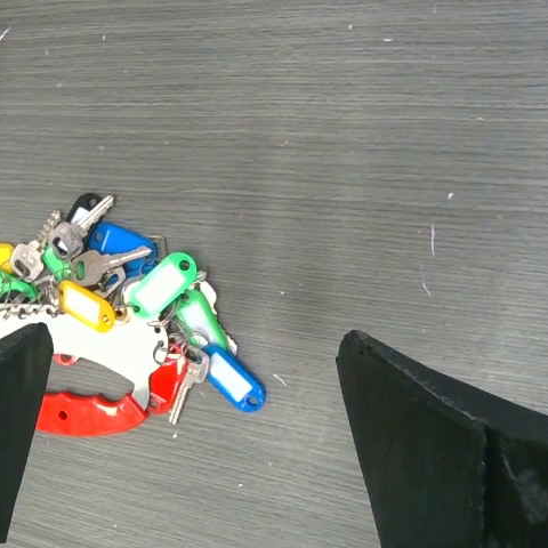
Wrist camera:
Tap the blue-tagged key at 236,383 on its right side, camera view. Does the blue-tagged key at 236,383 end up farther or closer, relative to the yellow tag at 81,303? closer
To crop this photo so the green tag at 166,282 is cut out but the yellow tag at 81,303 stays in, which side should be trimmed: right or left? right
